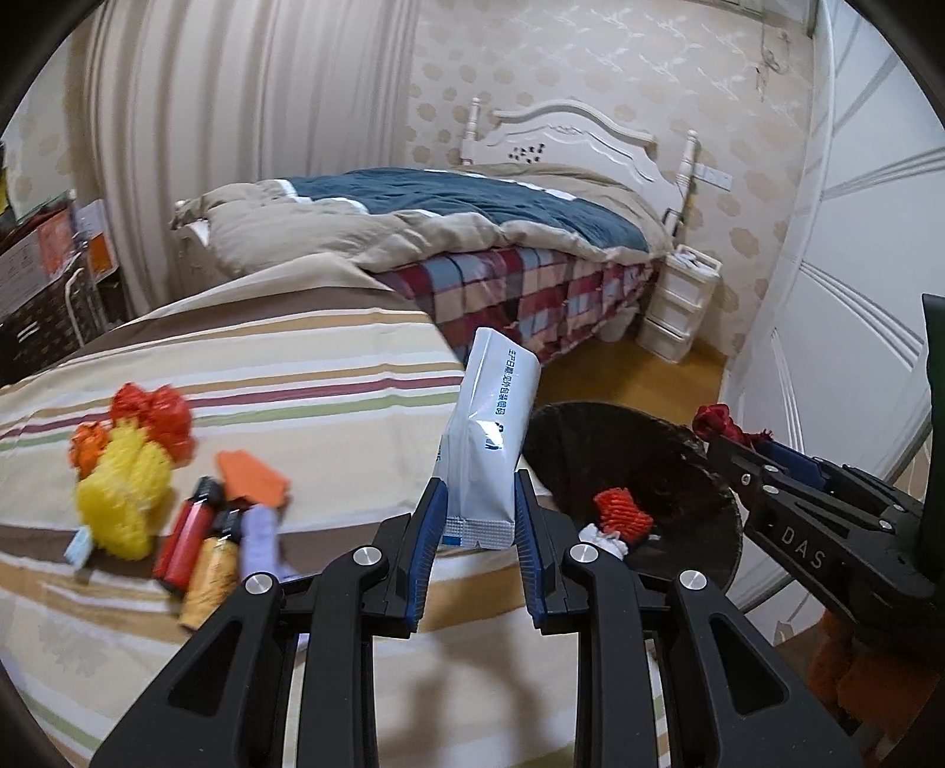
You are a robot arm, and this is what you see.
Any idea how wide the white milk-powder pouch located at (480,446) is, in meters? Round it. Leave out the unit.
0.03
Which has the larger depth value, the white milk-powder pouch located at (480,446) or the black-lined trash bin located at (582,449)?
black-lined trash bin
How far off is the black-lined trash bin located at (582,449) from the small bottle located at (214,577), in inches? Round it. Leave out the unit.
15
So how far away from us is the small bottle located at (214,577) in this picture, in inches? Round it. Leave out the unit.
5
